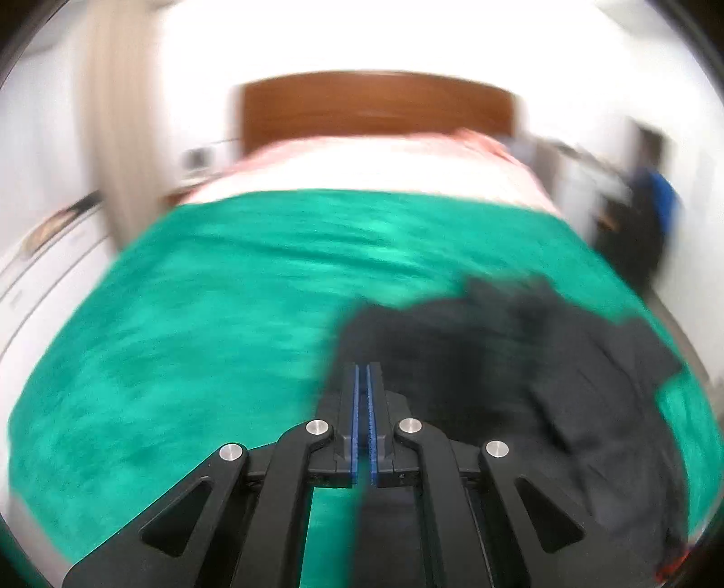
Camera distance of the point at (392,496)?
Approx. 8.7 in.
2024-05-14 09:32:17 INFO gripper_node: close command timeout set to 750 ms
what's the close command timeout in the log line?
the close command timeout is 750 ms.
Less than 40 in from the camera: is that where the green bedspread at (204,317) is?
Yes.
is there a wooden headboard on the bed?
yes, there is
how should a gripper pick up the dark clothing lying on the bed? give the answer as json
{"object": "dark clothing", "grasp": "pinch a raised fold of the fabric", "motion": "lift slowly straight up", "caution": "avoid grabbing the bed cover underneath"}
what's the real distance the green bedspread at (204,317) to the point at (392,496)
Approx. 16.4 in.
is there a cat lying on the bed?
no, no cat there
